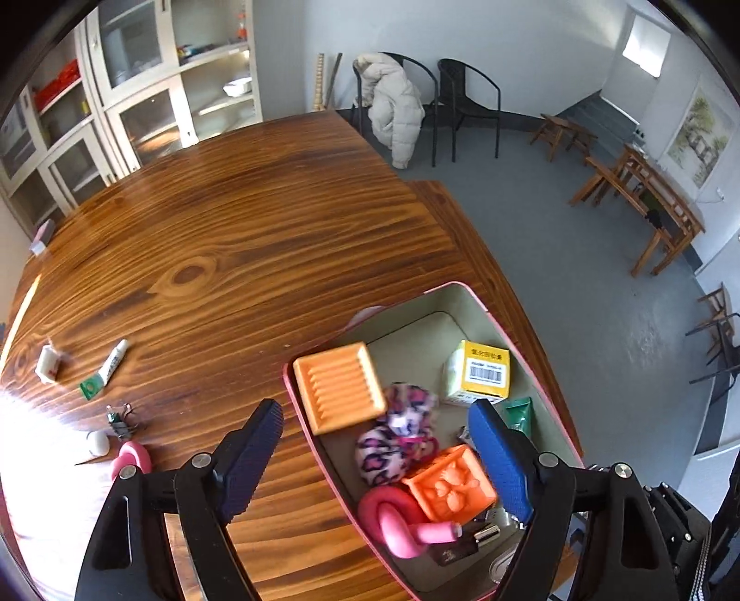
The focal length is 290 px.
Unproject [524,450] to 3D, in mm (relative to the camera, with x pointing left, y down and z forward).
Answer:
(-48, 41, 77)

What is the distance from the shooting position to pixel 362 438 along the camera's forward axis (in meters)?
0.20

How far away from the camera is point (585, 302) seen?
4.265 feet

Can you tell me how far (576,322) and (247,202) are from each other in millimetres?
1532

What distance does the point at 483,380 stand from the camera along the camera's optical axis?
208 millimetres

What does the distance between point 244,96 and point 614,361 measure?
244.7 centimetres

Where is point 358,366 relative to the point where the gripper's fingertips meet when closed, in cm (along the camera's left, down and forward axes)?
(1.2, -0.5, 7.5)

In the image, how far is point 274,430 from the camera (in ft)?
0.33

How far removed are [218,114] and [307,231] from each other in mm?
1445

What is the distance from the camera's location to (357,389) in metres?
0.20

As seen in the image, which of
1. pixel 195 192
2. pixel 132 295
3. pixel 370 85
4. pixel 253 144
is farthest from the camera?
pixel 370 85

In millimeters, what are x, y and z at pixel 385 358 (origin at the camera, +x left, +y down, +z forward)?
(-10, 32, 266)

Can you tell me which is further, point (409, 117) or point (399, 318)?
point (409, 117)

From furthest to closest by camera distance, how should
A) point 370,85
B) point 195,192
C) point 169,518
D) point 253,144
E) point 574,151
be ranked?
point 574,151, point 370,85, point 253,144, point 195,192, point 169,518

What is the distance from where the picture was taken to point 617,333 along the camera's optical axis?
123.0 cm

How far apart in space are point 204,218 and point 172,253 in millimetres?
72

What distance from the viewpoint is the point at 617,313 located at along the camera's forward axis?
1299 millimetres

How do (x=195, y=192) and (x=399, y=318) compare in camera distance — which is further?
(x=195, y=192)

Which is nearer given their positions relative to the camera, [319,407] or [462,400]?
[319,407]

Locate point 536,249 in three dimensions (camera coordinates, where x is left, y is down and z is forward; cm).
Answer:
(-94.3, -44.3, 143.4)

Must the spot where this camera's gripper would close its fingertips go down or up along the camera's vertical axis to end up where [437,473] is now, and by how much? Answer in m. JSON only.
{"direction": "down", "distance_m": 0.068}

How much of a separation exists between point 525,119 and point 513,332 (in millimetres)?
3003

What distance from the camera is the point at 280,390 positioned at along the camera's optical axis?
0.25 meters

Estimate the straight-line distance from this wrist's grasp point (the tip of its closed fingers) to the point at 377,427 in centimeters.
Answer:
8.4

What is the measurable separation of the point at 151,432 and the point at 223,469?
23.9cm

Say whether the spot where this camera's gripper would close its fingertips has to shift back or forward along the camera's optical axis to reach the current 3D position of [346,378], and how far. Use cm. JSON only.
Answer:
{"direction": "forward", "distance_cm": 7.1}

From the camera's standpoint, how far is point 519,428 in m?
0.22
